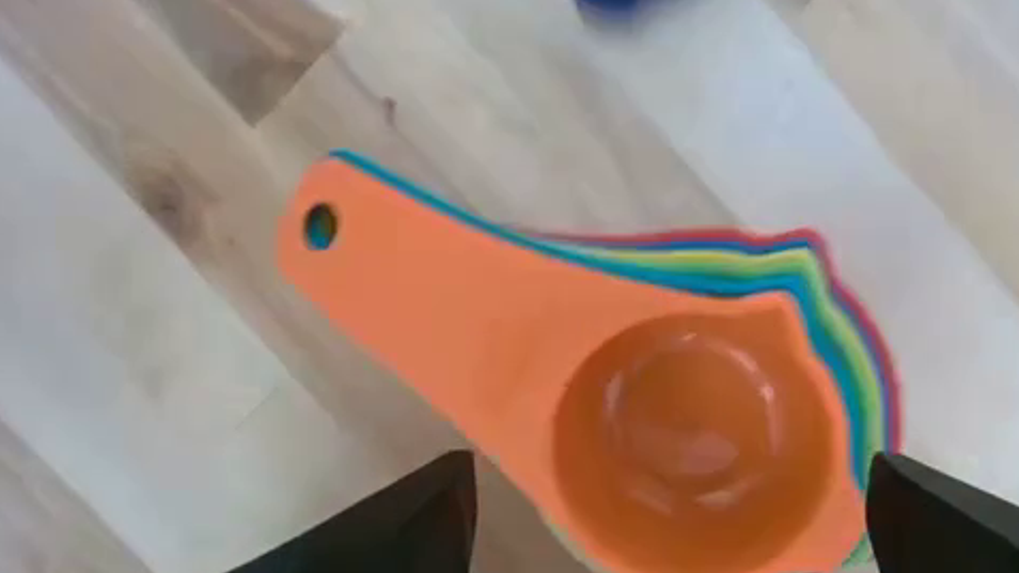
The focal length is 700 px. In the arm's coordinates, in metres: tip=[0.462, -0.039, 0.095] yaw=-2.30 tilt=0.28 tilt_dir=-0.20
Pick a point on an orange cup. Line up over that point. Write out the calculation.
Orange cup: at (641, 394)
Where the gripper would land: (688, 431)
Offset right in the picture ≈ -0.010 m
Offset up in the picture ≈ 0.008 m
Picture right, in the arm's axes = (cos(yaw), sin(yaw)) = (cos(-2.30), sin(-2.30)) = (-0.666, -0.746)
Picture up, in the arm's axes = (-sin(yaw), cos(yaw)) = (0.746, -0.666)
Move = offset right * picture right + offset up * picture up = -0.010 * (-0.666, -0.746) + 0.008 * (0.746, -0.666) = (0.013, 0.002) m
Goal = tip + move = (0.462, -0.039) + (0.013, 0.002) = (0.475, -0.037) m
Distance to move = sqrt(0.013^2 + 0.002^2) = 0.013 m
Already lined up (within 0.02 m)? 0.013 < 0.02, so yes
